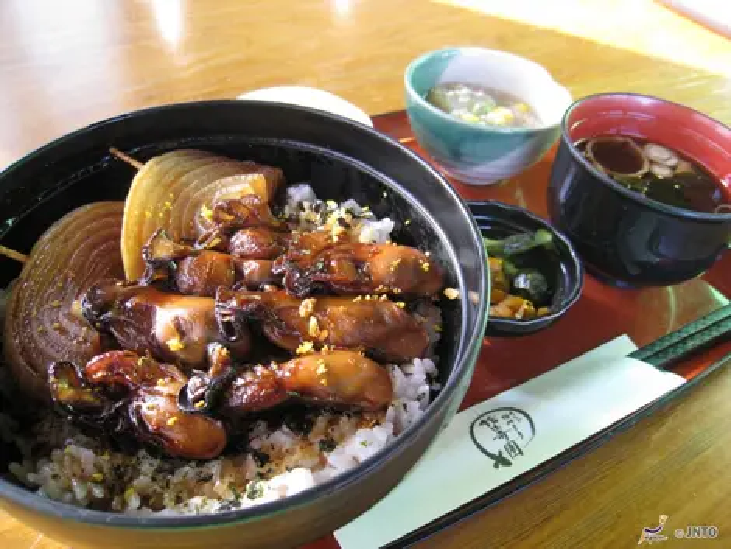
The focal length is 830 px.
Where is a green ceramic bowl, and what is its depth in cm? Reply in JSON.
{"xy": [482, 140], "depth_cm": 44.0}
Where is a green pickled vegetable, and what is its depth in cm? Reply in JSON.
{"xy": [518, 243], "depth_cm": 42.1}
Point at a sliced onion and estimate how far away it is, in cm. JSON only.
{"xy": [185, 198], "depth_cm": 37.8}
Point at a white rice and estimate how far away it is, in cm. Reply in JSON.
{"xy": [268, 447], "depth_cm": 32.9}
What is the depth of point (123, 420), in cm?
31.6
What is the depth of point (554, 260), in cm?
42.1
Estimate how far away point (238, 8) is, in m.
0.632
